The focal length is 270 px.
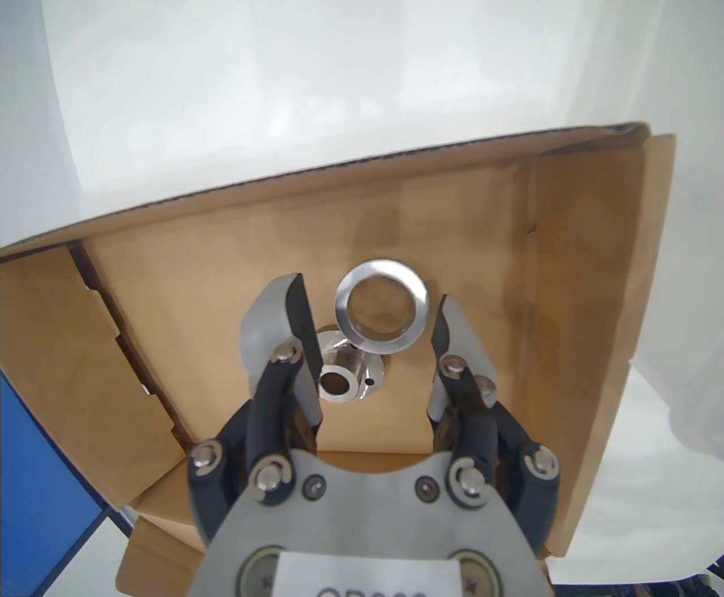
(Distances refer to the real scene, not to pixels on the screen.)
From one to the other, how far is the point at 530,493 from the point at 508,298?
10.5 cm

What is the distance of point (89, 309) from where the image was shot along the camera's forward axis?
0.172m

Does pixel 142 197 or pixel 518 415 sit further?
pixel 518 415

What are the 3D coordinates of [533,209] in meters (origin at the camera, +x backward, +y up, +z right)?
(-0.127, 0.044, 0.084)

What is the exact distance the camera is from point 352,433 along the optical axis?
0.206 m

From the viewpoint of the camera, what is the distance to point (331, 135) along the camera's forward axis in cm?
12.6

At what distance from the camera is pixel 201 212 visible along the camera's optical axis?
0.145m

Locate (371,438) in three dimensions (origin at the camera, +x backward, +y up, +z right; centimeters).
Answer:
(-20.5, -10.5, 1.0)

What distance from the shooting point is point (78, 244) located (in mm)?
169

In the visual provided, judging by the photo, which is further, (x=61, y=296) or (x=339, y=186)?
(x=61, y=296)

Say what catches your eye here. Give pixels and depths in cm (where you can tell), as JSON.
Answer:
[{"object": "shiny metal ring", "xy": [381, 307]}, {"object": "flanged metal hub", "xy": [345, 375], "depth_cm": 15.5}]

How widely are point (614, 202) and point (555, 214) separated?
0.035 meters

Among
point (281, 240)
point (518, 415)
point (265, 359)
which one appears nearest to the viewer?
point (265, 359)

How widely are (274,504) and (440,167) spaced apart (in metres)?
0.133

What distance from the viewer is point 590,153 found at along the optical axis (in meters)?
0.087

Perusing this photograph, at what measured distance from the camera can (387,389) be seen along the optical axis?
18.4 centimetres

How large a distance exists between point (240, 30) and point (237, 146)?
0.048m

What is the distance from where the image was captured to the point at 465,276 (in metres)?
0.145
